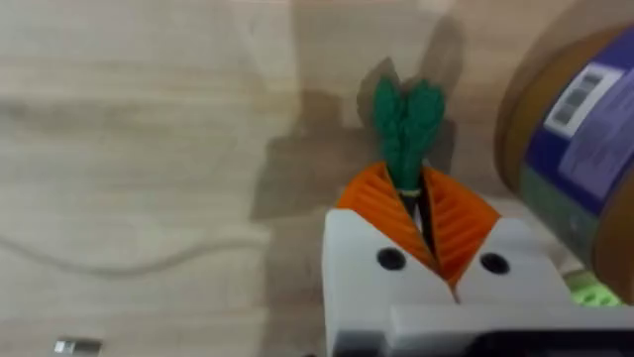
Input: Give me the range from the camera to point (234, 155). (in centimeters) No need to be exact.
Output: 19 centimetres.
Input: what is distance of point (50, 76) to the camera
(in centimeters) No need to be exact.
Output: 16 centimetres.
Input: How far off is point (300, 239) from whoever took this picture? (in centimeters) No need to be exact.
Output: 21 centimetres.
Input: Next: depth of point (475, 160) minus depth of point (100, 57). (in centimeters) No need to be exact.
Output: 6 centimetres.
